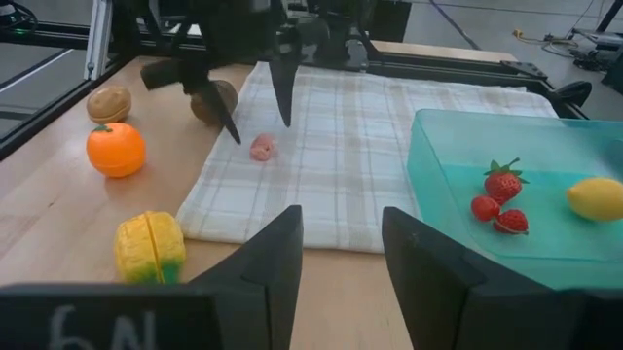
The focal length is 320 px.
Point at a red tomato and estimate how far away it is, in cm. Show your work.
Location: (485, 207)
Endpoints: (478, 197), (492, 219)
Apparent size = sqrt((492 - 478)^2 + (219 - 197)^2) = 26 px
True size ≈ 2.4 cm
Distance from the camera = focal length * true size / apparent size = 320 * 2.4 / 26 = 29.5 cm
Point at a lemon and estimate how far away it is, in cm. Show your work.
Location: (596, 194)
Endpoints: (594, 178), (594, 220)
Apparent size = 220 - 178 = 42 px
True size ≈ 4.1 cm
Distance from the camera = focal length * true size / apparent size = 320 * 4.1 / 42 = 31.2 cm
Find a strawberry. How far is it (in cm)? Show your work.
Location: (502, 183)
Endpoints: (498, 164), (510, 197)
Apparent size = sqrt((510 - 498)^2 + (197 - 164)^2) = 35 px
True size ≈ 3.5 cm
Distance from the camera = focal length * true size / apparent size = 320 * 3.5 / 35 = 32.0 cm
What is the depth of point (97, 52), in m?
0.49
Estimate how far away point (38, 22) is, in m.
0.58
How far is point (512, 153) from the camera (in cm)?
37.1
